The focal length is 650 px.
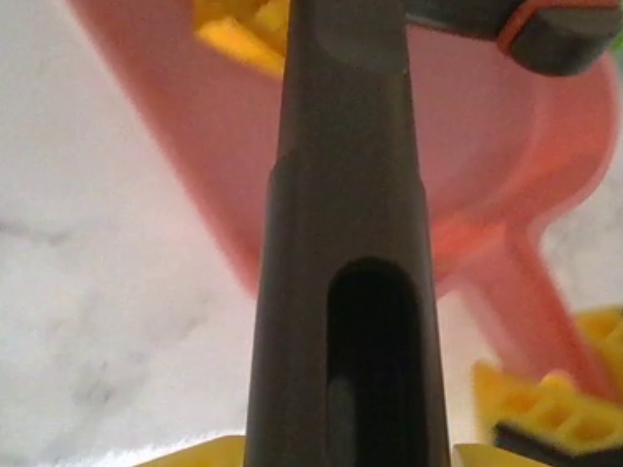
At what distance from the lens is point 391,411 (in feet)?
0.260

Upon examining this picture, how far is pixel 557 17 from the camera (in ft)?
0.423

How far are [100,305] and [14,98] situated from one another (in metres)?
0.057

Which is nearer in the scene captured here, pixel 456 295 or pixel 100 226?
pixel 100 226

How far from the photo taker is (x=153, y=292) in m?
0.184

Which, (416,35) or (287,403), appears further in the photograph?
(416,35)

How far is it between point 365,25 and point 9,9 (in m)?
0.100

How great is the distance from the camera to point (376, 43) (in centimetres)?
10.7

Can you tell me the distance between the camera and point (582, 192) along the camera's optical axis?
0.651 ft

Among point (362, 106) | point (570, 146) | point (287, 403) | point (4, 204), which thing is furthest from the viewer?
point (570, 146)

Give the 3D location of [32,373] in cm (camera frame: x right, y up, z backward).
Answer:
(-7.4, -3.7, -17.4)

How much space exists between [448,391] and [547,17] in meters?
0.141

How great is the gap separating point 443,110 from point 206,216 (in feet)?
0.283

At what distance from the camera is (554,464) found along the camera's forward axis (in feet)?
0.499

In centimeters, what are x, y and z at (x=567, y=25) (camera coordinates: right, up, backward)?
(5.1, 4.2, -12.9)

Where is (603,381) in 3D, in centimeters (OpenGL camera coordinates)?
(8.7, -4.4, -18.5)

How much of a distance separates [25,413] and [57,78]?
3.45 inches

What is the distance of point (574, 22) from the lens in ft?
0.427

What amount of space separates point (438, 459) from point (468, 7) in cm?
9.1

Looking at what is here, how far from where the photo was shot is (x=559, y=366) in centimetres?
19.6

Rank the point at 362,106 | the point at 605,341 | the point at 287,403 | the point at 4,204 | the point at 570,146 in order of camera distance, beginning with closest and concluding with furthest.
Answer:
the point at 287,403, the point at 362,106, the point at 4,204, the point at 605,341, the point at 570,146

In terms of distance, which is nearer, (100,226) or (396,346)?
(396,346)

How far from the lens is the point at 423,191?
0.097 meters
